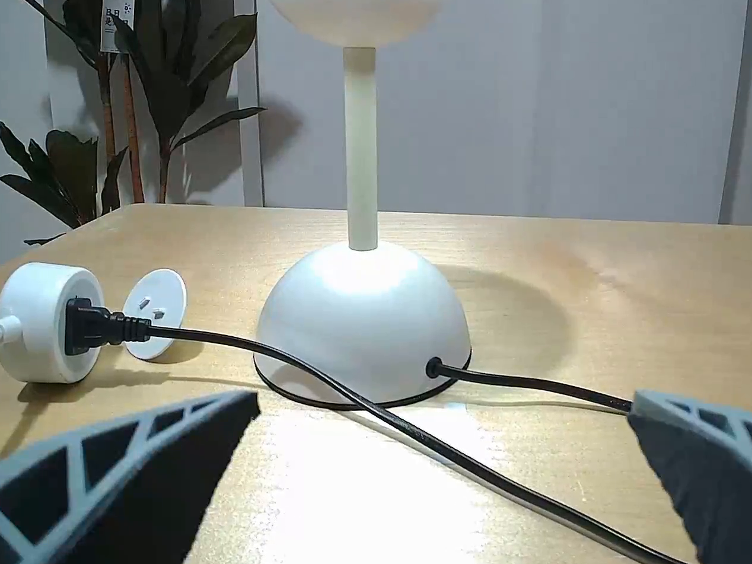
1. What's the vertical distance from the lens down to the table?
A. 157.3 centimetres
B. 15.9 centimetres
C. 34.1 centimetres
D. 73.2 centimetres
B
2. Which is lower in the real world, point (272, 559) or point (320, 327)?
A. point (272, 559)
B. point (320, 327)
A
